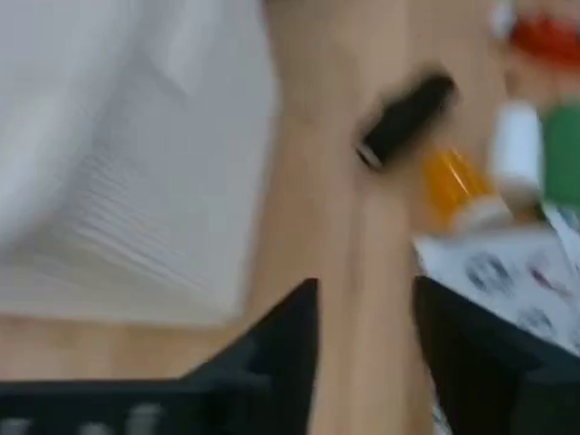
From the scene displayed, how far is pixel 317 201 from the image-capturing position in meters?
0.342

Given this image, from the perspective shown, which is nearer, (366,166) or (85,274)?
(85,274)

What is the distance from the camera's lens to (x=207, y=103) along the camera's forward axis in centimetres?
23.2

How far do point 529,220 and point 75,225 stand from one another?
29.7cm

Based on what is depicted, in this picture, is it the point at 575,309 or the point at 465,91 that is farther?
the point at 465,91

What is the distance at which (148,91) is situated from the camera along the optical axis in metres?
0.169

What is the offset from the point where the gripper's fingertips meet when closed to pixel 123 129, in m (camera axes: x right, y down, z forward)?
(-0.083, -0.054, 0.047)

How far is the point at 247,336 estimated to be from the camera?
0.073 metres

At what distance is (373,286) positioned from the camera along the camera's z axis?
29.9 centimetres

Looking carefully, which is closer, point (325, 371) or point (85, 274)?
point (85, 274)

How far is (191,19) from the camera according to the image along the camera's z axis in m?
0.207

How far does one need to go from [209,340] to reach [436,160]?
23.2 cm

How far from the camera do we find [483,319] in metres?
0.075

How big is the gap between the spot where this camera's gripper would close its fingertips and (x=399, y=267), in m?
0.204

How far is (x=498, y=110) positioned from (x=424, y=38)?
11.6cm

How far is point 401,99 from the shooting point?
12.81 inches

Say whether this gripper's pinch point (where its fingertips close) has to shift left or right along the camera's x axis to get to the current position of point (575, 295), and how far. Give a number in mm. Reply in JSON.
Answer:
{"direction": "right", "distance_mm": 157}

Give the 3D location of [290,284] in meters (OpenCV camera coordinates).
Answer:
(0.001, 0.054, 0.316)

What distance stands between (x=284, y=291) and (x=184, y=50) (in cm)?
19.0

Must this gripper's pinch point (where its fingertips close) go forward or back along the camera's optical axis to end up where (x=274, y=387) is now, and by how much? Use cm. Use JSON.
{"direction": "back", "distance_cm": 5.0}

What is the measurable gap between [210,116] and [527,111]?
24.5 cm

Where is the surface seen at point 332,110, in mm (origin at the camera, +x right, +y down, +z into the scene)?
(43, -104, 380)

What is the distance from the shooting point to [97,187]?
0.147 metres

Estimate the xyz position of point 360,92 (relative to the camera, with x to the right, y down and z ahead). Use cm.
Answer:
(7.0, -12.3, 38.2)

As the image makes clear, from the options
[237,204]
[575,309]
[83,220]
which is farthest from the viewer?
[237,204]

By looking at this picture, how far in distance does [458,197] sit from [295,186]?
14.0 cm

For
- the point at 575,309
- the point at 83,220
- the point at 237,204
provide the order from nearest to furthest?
the point at 83,220, the point at 575,309, the point at 237,204
